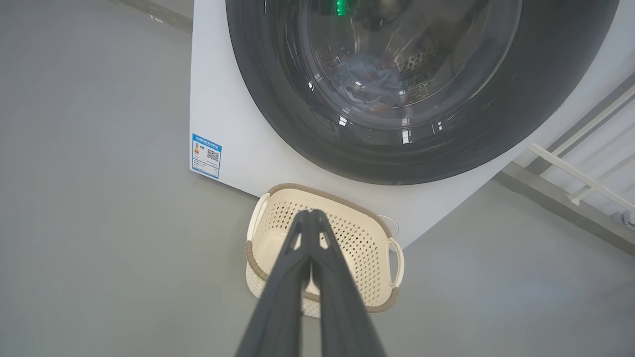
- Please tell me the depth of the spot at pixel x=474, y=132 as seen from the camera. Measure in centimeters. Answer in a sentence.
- Relative to the camera, the spot at pixel x=474, y=132 sits at a depth of 35.8 centimeters.
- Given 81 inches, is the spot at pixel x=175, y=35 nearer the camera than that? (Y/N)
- Y
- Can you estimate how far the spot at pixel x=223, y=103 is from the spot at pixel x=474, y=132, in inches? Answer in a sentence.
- The direct distance between the spot at pixel x=474, y=132 and the spot at pixel x=223, y=103 works out to 16.3 inches.
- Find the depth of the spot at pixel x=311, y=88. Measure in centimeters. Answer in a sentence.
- Seen from the camera, the spot at pixel x=311, y=88 lies at a depth of 38.9 centimeters.
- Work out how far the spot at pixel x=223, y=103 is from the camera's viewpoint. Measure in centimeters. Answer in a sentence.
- In this image, the depth of the spot at pixel x=223, y=103 is roughly 43.4 centimeters.
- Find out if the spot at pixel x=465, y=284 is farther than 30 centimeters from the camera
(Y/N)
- Y
